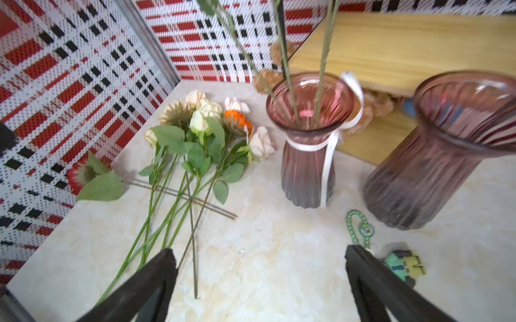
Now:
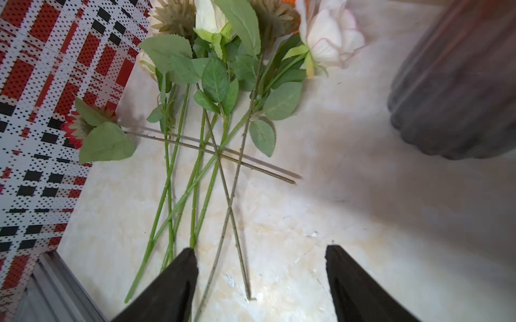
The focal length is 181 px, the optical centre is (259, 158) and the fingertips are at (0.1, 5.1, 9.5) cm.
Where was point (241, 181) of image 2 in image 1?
[202, 219]
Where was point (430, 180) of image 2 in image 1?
[298, 219]
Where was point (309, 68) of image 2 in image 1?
[250, 157]
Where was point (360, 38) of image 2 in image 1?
[272, 148]
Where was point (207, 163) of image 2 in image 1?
[181, 206]
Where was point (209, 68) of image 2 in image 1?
[194, 149]
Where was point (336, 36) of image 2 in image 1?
[261, 146]
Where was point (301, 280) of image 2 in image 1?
[231, 280]
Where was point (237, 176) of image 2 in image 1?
[200, 215]
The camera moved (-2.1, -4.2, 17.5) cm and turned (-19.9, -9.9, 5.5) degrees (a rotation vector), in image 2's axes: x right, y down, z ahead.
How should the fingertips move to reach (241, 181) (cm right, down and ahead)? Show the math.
Same point in image 1: (202, 219)
Lens distortion: small, but non-square pixels can throw off triangulation
Depth by eye ≈ 25.3 cm
Right of the camera ≈ -2.5 cm
Down from the camera ≈ 3.0 cm
From the fingertips = (right, down, depth) - fingertips = (-2.5, 3.0, 25.3) - (0.1, 5.1, 9.5) = (-2.6, -2.1, 15.8) cm
Between the fingers? no
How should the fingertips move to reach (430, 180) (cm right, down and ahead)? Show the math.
Same point in image 1: (298, 219)
Lens distortion: small
Corrected for the turn = (298, 219) rotated by (19.9, 9.9, -5.5) degrees = (332, 150)
Shift in x = 332 - 430 = -98 px
Pixels from centre = 332 - 259 = 73 px
Depth = (focal length · move right - pixels from centre · move ahead) / shift = (181 · (-2.1) - 73 · 17.5) / (-98) = (-380.1 - 1277.5) / (-98) = -1657.6 / (-98) = 16.9 cm
Right of the camera = (x - centre x) · depth / focal length = (430 - 259) · 16.9 / 181 = 16.0 cm
Down from the camera = (y - centre y) · depth / focal length = (180 - 158) · 16.9 / 181 = 2.1 cm
From the fingertips = (right, down, depth) - fingertips = (16.0, 2.1, 16.9) - (0.1, 5.1, 9.5) = (15.9, -3.0, 7.4) cm
Between the fingers? no
